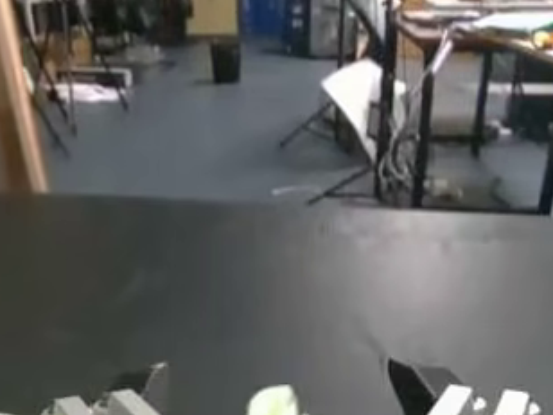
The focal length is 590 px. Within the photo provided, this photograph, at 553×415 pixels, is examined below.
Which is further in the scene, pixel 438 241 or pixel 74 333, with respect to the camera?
pixel 438 241

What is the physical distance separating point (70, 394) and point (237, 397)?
0.322 feet

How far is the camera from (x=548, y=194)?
226.4 centimetres

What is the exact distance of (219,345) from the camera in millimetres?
378

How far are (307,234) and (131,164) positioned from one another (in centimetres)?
287.5

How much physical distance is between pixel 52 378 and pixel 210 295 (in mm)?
128

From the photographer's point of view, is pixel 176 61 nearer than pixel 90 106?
No

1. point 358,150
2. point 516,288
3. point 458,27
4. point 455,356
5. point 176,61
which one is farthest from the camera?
point 176,61

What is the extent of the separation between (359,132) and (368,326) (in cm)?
281.3

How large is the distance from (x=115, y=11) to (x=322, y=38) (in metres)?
2.209

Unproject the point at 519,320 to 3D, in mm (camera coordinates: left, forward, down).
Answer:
(-165, 405, 77)

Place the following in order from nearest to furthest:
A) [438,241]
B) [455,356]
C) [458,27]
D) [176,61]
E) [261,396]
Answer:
[261,396] < [455,356] < [438,241] < [458,27] < [176,61]

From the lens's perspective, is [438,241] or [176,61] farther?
[176,61]

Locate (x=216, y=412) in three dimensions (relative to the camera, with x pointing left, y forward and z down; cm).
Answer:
(3.4, 32.3, 11.4)

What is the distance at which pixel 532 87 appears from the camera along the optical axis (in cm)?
368.1

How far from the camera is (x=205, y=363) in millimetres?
361

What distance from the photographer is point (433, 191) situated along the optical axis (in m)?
2.690

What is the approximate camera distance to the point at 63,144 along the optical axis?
365.0 centimetres

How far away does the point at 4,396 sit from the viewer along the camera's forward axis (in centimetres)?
33.2

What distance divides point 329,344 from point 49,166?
314.6 centimetres

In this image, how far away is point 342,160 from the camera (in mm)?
3269

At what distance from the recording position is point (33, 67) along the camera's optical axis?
14.015ft

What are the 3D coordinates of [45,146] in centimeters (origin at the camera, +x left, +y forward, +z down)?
(140.9, 356.2, -37.0)
